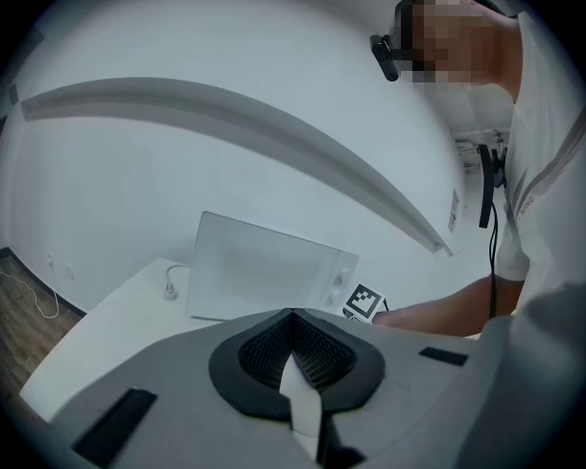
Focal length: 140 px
Question: Which one's further back, the point at (332, 228) or the point at (174, 321)? Reply in plain English.
Answer: Between the point at (332, 228) and the point at (174, 321), the object deeper in the scene is the point at (332, 228).

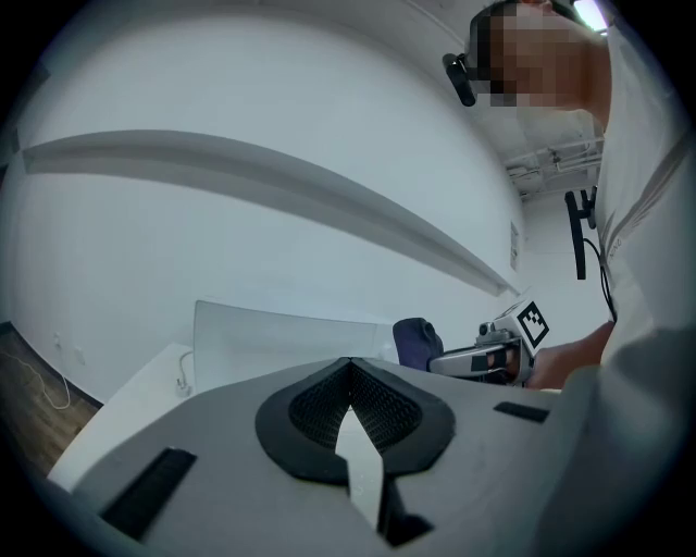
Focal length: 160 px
Question: Which one's further back, the point at (380, 350) or the point at (420, 246)? Reply in plain English.
Answer: Between the point at (380, 350) and the point at (420, 246), the object deeper in the scene is the point at (420, 246).

